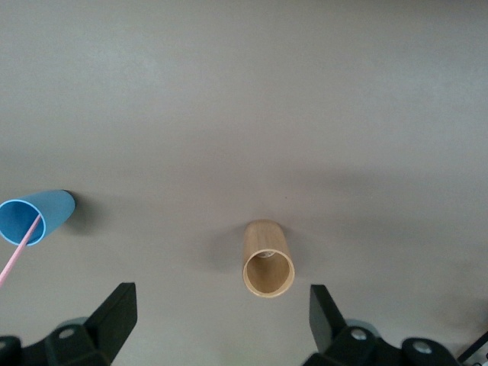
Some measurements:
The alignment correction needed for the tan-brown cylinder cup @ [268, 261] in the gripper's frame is 56 millimeters to the right and 131 millimeters down.
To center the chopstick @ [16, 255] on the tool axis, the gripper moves 340 millimeters to the left and 82 millimeters down.
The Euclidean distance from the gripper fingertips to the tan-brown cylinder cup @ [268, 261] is 405 millimeters.
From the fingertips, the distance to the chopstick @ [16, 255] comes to 449 millimeters.
